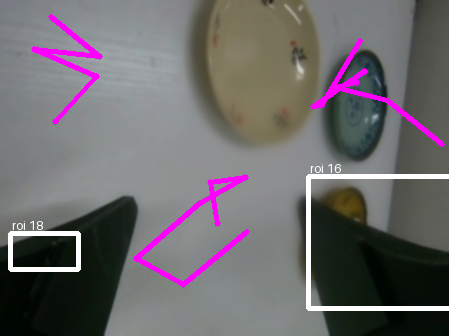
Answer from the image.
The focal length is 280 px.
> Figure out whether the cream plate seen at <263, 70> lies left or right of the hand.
Right.
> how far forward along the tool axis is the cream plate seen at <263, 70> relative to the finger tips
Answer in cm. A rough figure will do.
16 centimetres.
